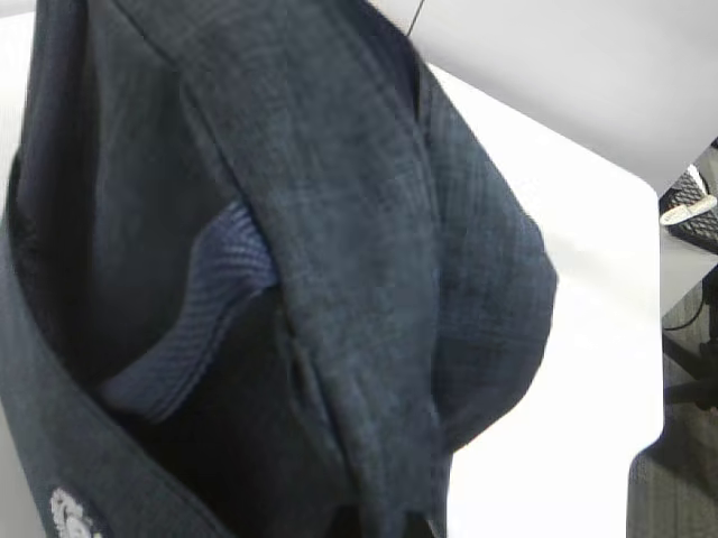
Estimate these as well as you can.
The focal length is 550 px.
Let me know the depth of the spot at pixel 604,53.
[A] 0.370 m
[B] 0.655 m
[B] 0.655 m
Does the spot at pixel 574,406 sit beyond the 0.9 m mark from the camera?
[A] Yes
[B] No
[B] No
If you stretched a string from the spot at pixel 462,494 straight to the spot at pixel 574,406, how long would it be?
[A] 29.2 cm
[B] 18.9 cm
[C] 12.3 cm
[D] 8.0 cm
[C] 12.3 cm
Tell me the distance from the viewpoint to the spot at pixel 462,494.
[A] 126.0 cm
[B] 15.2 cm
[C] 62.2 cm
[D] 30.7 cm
[D] 30.7 cm
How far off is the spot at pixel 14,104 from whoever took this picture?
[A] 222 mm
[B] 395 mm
[B] 395 mm
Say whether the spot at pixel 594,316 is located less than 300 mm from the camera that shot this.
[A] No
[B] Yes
[A] No
